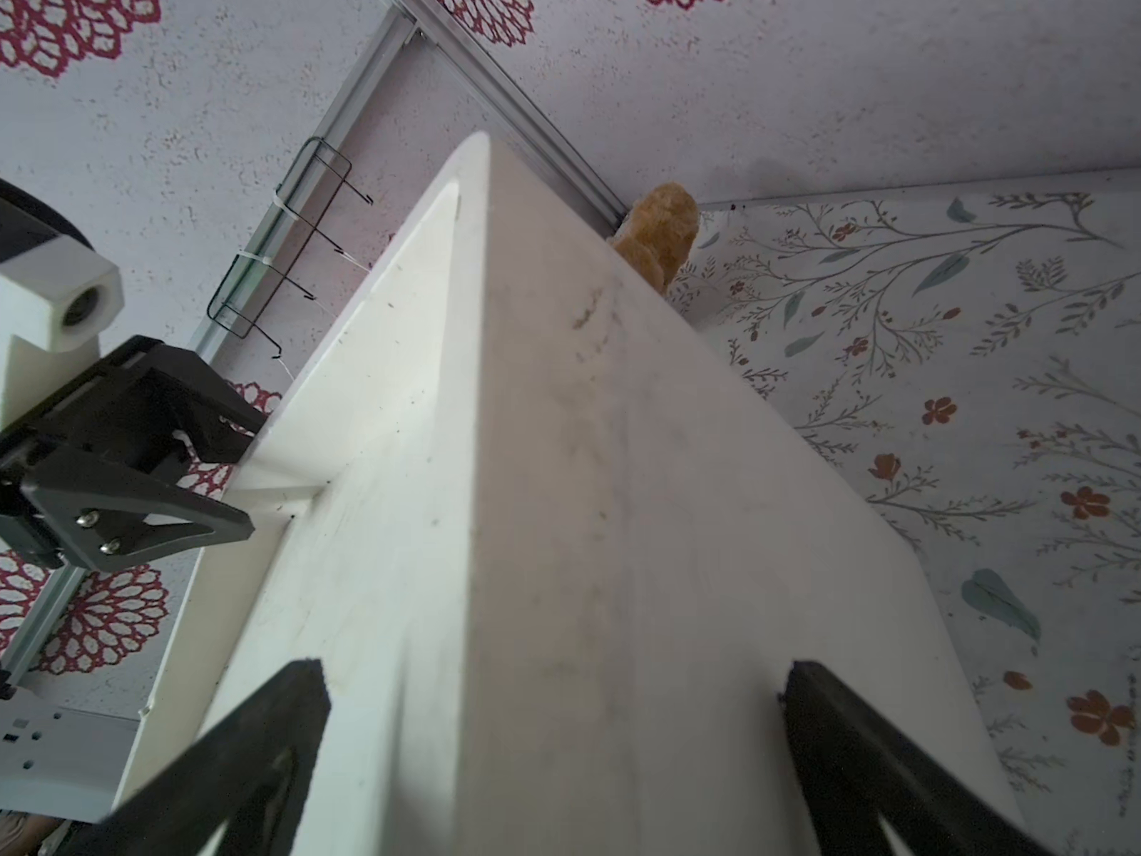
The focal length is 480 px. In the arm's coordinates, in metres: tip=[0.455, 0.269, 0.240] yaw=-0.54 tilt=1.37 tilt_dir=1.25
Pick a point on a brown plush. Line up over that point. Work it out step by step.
Brown plush: at (667, 236)
Where the gripper would land: (943, 841)
Error right in the picture ≈ 0.006 m (measured parallel to the ground, though from here the point appears left of the landing spot)
Error up in the picture ≈ 0.399 m
Picture right, in the arm's axes = (cos(yaw), sin(yaw)) = (cos(-0.54), sin(-0.54)) = (0.858, -0.514)
Picture up, in the arm's axes = (-sin(yaw), cos(yaw)) = (0.514, 0.858)
Move = error right × picture right + error up × picture up = 0.006 × (0.858, -0.514) + 0.399 × (0.514, 0.858) = (0.210, 0.339) m
Goal = tip + move = (0.455, 0.269) + (0.210, 0.339) = (0.665, 0.608) m
Length of the move = √(0.210² + 0.339²) = 0.399 m
Already lined up (within 0.02 m)? 0.399 ≥ 0.02, so no
